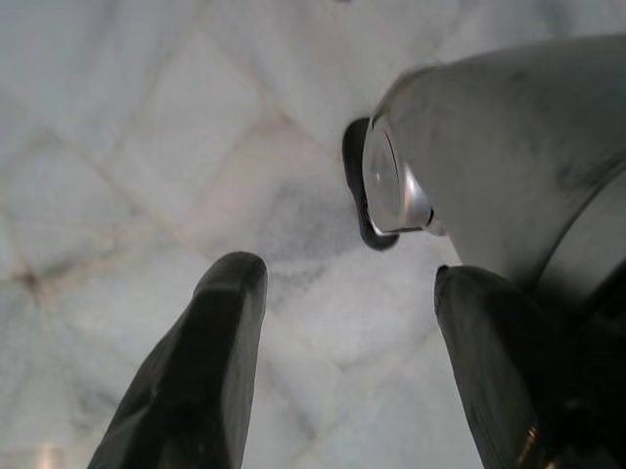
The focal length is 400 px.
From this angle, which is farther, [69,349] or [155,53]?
[69,349]

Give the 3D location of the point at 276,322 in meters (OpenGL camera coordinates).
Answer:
(-0.066, -0.142, -0.646)

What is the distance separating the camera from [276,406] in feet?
2.207

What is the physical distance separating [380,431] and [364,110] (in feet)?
1.740

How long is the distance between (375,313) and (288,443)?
278 millimetres

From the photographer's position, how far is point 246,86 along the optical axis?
22.83 inches

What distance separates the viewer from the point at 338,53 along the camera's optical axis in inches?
22.38

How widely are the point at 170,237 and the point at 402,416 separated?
1.596 ft

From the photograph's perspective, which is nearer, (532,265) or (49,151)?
(532,265)

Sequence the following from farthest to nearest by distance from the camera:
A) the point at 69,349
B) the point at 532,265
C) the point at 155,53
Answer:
the point at 69,349 → the point at 155,53 → the point at 532,265

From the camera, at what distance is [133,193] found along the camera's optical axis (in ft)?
2.018

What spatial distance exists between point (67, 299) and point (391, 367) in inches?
21.42

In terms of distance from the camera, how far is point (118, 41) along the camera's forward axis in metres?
0.571

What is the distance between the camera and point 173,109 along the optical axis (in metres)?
0.589

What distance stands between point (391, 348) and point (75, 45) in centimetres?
66.4

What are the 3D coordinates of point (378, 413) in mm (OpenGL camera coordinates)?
(104, -303, -676)

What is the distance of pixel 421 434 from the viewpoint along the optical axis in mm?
685

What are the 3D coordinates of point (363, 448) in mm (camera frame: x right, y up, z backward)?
(81, -371, -691)

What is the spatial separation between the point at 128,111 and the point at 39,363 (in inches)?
17.82

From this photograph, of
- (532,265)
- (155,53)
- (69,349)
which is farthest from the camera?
(69,349)

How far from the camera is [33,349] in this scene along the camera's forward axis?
0.668m

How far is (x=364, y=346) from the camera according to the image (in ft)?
2.140
